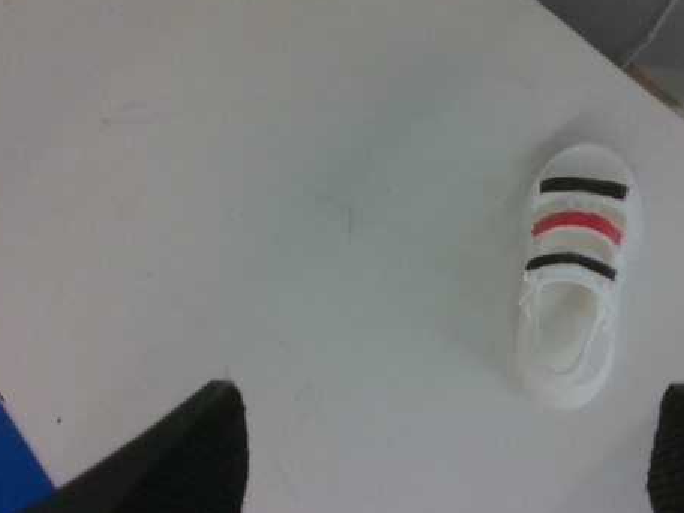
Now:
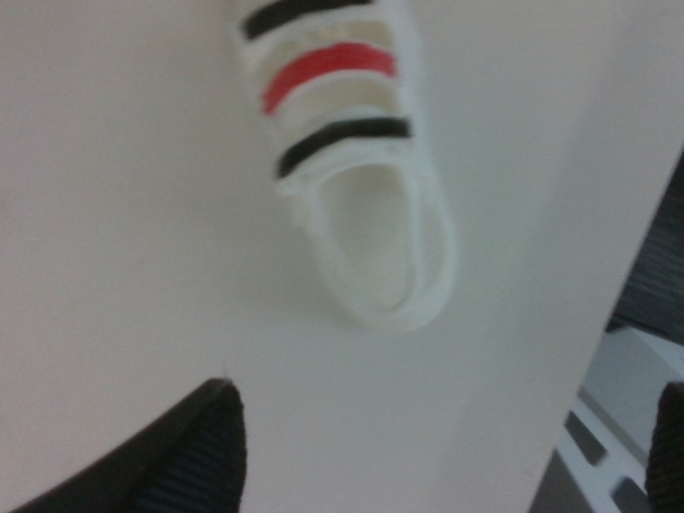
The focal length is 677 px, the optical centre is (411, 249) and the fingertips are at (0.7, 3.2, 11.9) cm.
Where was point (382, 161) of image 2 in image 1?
[590, 286]
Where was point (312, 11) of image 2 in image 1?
[585, 190]
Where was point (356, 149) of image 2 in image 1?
[578, 272]
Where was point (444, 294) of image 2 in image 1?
[592, 392]
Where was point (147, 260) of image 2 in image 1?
[414, 289]
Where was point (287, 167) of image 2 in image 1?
[532, 265]
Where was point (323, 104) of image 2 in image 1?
[568, 241]
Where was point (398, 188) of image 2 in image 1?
[591, 309]
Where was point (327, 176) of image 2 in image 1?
[554, 280]
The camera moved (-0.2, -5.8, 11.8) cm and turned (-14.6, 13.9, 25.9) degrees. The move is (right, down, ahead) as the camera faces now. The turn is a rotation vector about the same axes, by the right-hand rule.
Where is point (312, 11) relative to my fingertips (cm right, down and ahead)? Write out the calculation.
Same point in image 1: (585, 190)
Lens distortion: small
Without the rotation = (585, 190) rotated by (14.6, -13.9, -25.9) degrees = (343, -20)
Parallax in x = 343 - 312 = 31 px
Pixels from centre = 343 - 411 = -68 px
Depth = (focal length × move right - pixels from centre × move ahead) / parallax = (677 × (-0.2) - (-68) × 11.8) / 31 = (-135.4 - (-802.4)) / 31 = 667 / 31 = 21.5 cm
Right of the camera = (x - centre x) × depth / focal length = (312 - 411) × 21.5 / 677 = -3.1 cm
Down from the camera = (y - centre y) × depth / focal length = (11 - 249) × 21.5 / 677 = -7.6 cm
From the fingertips = (right, down, depth) - fingertips = (-3.1, -7.6, 21.5) - (0.7, 3.2, 11.9) = (-3.8, -10.8, 9.6) cm
Would the fingertips close on that exact spot? no
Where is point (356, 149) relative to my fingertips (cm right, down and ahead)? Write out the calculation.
Same point in image 1: (578, 272)
Lens distortion: small
Without the rotation = (578, 272) rotated by (14.6, -13.9, -25.9) degrees = (372, 64)
Parallax in y = 64 - 149 = -85 px
Pixels from centre = 64 - 249 = -185 px
Depth = (focal length × move down - pixels from centre × move ahead) / parallax = (677 × (-5.8) - (-185) × 11.8) / (-85) = (-3926.6 - (-2183)) / (-85) = -1743.6 / (-85) = 20.5 cm
Right of the camera = (x - centre x) × depth / focal length = (356 - 411) × 20.5 / 677 = -1.7 cm
Down from the camera = (y - centre y) × depth / focal length = (149 - 249) × 20.5 / 677 = -3.0 cm
From the fingertips = (right, down, depth) - fingertips = (-1.7, -3.0, 20.5) - (0.7, 3.2, 11.9) = (-2.4, -6.2, 8.6) cm
Would the fingertips close on that exact spot? no
